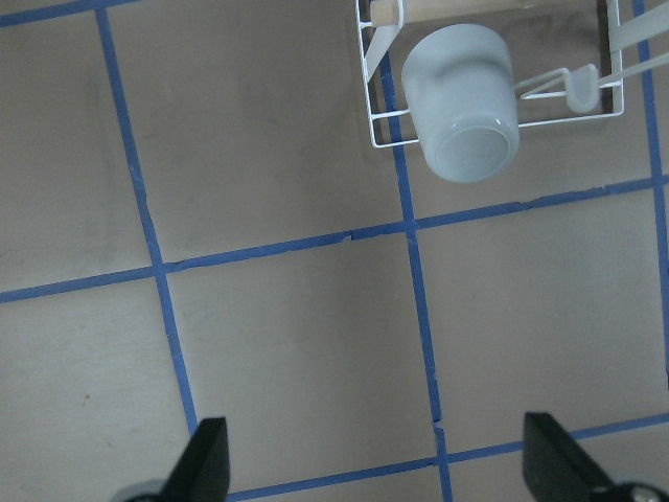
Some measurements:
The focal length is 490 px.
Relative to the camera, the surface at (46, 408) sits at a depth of 0.468 m.
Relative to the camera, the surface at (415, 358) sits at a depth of 0.474 m.
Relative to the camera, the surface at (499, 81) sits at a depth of 0.300 m.
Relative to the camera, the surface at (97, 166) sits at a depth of 0.439 m.
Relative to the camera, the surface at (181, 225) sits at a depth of 0.448 m.
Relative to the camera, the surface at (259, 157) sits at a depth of 0.442 m.
